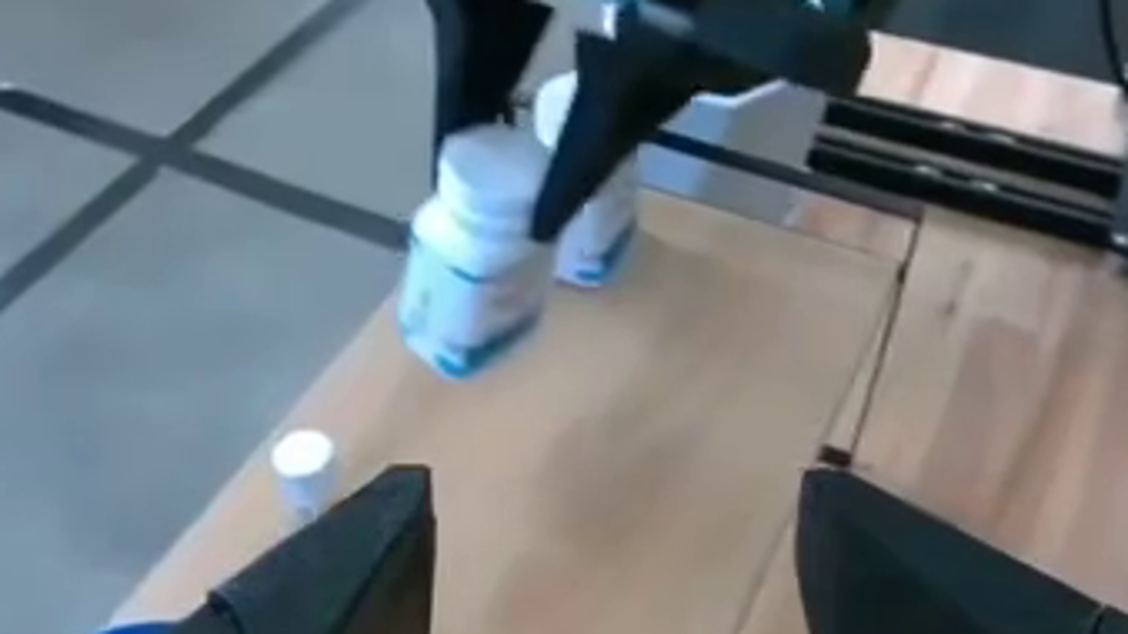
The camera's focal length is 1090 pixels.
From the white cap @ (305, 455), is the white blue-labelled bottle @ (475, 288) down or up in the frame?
up

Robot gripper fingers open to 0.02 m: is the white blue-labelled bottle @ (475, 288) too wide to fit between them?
yep

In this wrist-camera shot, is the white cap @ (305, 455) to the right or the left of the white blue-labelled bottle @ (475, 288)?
left

